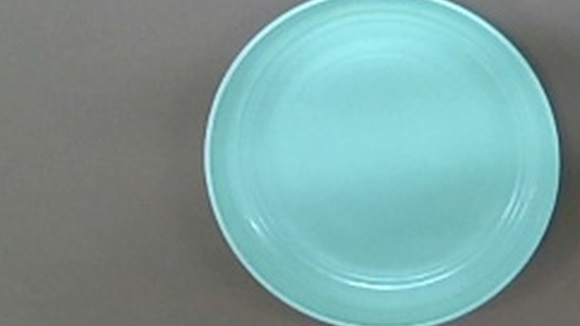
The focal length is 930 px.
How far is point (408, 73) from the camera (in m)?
0.527
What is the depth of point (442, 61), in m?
0.524
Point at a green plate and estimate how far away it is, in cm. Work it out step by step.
Position in the image: (379, 133)
Endpoints: (204, 159), (557, 159)
Size in pixels = 557 − 204 = 353 px
Physical size ≈ 19.7 cm
Distance = focal length × physical size ÷ size in pixels = 930 × 19.7 ÷ 353 = 51.9 cm
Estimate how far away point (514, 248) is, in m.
0.527
